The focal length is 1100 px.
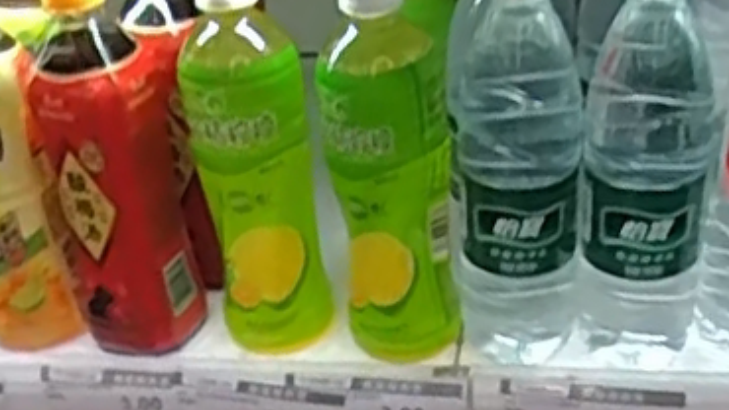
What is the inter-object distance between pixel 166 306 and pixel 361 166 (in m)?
0.153

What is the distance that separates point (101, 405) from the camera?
0.647m

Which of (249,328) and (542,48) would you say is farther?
(249,328)

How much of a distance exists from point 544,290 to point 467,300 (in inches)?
1.74

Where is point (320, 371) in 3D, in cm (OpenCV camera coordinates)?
(-2.5, 9.5, 62.2)

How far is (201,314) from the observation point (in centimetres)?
67.7

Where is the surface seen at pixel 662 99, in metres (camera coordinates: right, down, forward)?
(0.148, -0.052, 0.539)

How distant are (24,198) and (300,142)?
6.41 inches

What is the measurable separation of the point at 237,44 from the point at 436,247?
0.151 metres

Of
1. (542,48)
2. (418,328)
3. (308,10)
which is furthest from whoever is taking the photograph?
(308,10)

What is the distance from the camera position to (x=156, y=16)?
2.100ft

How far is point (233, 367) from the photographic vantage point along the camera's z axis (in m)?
0.632

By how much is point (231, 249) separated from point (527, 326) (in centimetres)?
17.4

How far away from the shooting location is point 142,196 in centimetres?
60.9

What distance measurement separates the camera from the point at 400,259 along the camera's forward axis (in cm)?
58.8

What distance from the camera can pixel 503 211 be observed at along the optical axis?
556 millimetres

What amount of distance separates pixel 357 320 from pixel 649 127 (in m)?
0.199

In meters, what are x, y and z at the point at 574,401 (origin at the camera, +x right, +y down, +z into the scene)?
(0.115, 0.108, 0.593)

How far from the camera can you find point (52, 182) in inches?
24.66

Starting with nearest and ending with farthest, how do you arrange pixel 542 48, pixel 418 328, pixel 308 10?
pixel 542 48 → pixel 418 328 → pixel 308 10

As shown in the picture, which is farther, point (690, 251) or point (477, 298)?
point (477, 298)

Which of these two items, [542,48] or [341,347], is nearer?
[542,48]

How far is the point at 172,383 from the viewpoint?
0.637 meters
